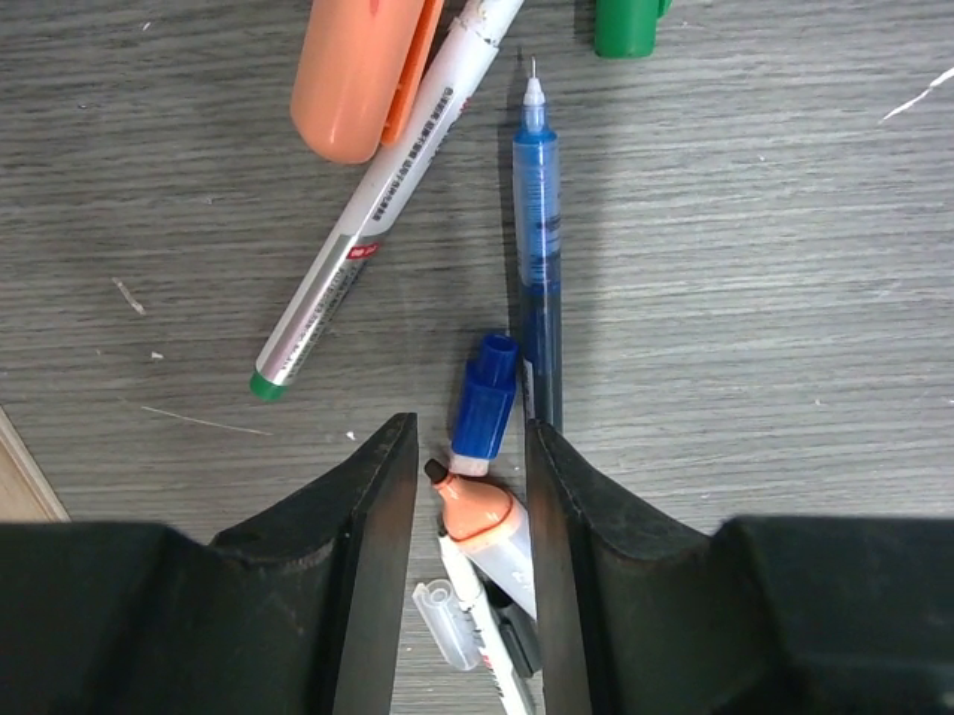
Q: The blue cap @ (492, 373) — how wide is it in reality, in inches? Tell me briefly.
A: Something like 0.5 inches.
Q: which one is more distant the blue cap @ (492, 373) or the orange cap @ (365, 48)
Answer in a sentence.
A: It's the blue cap.
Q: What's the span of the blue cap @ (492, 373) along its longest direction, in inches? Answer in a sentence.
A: I make the blue cap @ (492, 373) about 1.3 inches.
